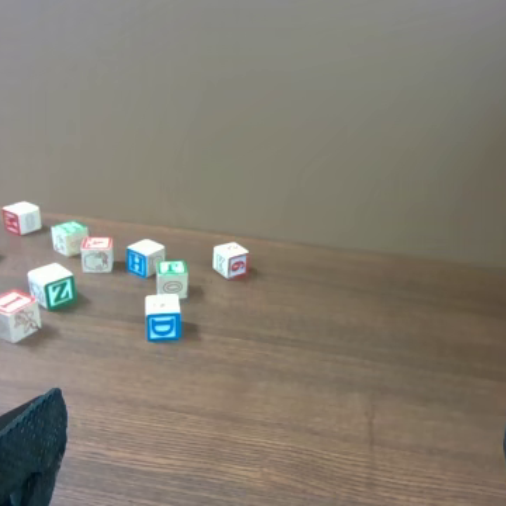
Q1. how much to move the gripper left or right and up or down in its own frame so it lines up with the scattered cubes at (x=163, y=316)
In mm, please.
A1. 109 mm to the left, then 145 mm down.

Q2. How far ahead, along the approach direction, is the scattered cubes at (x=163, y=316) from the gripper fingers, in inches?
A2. 10.4 in.

